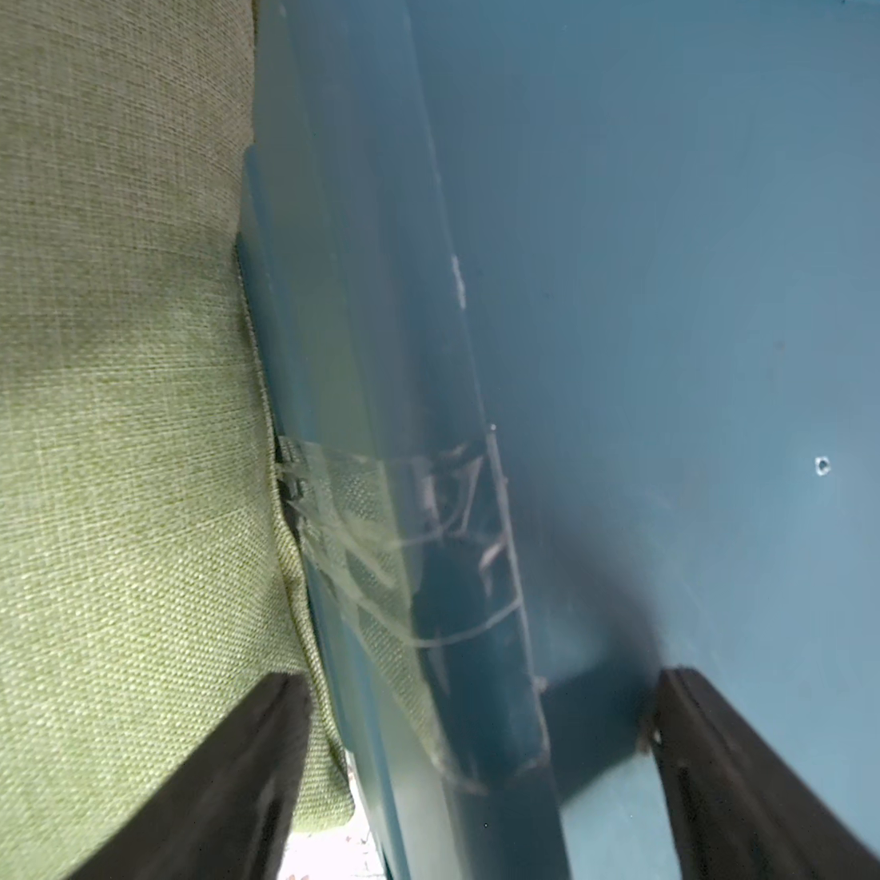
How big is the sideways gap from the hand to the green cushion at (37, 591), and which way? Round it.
Close to 11 centimeters left.
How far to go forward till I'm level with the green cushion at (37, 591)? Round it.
Roughly 4 centimeters ahead of the tips.
